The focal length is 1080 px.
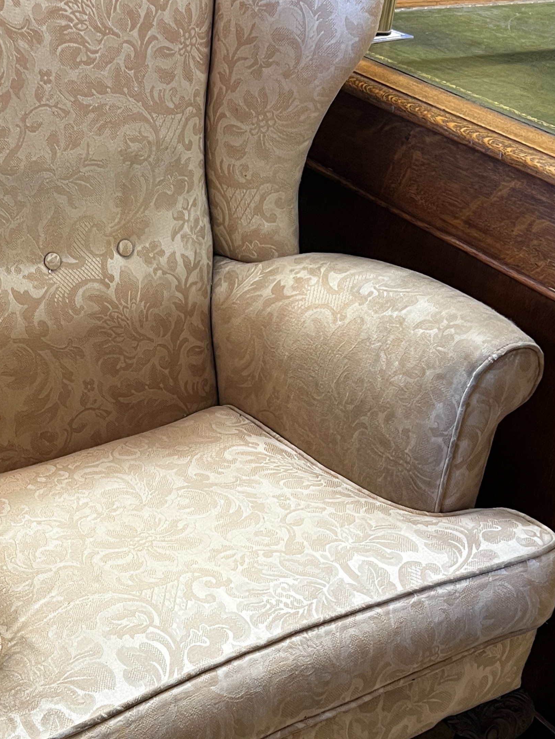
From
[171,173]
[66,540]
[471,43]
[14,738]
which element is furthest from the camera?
[471,43]

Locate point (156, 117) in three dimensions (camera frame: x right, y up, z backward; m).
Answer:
(-0.15, 0.30, -1.29)

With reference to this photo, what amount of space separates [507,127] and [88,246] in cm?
52

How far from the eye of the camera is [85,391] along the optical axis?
1300mm

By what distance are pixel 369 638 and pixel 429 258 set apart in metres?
0.59

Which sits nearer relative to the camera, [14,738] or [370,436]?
[14,738]

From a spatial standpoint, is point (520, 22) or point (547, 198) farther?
point (520, 22)

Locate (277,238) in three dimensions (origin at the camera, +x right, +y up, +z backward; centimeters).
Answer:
(0, 17, -140)

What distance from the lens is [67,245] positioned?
49.5 inches

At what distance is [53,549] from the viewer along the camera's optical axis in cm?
106

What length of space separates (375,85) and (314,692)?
32.1 inches

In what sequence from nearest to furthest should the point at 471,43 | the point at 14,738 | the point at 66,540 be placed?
the point at 14,738
the point at 66,540
the point at 471,43

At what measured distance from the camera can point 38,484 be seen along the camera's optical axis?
1.19 m

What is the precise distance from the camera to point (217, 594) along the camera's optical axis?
1.00m

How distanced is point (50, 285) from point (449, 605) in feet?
1.88

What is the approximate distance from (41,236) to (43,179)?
0.21ft

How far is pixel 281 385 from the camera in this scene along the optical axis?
4.29ft

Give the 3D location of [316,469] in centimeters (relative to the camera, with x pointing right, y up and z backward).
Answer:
(4, -12, -125)

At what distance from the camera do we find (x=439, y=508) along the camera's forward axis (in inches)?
46.9

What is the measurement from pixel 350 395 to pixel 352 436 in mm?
47

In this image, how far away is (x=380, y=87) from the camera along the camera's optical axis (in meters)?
1.44

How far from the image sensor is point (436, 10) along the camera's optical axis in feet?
5.96

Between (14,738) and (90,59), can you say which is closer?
(14,738)
